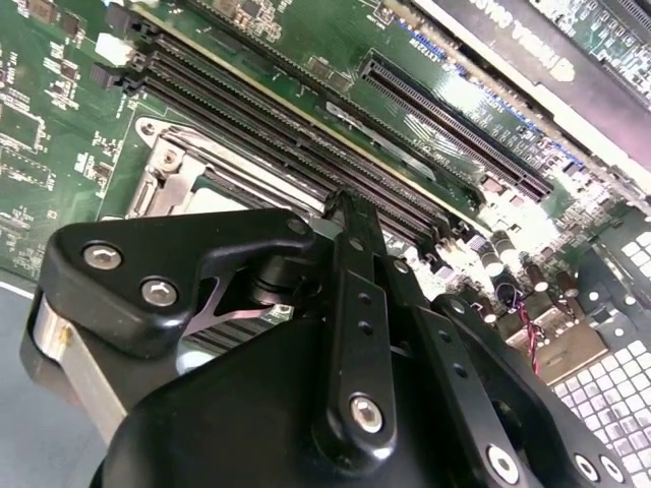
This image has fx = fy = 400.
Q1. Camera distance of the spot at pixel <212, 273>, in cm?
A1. About 9.2 cm.

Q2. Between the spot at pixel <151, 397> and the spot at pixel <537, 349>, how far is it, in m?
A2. 0.202 m

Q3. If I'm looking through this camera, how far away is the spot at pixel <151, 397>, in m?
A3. 0.060 m or so.

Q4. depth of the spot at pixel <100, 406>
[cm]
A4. The spot at pixel <100, 406> sits about 6.8 cm away.

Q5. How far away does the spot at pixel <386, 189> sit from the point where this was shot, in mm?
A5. I'd estimate 170 mm.

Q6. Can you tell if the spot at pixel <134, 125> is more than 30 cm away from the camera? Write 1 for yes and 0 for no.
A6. 0

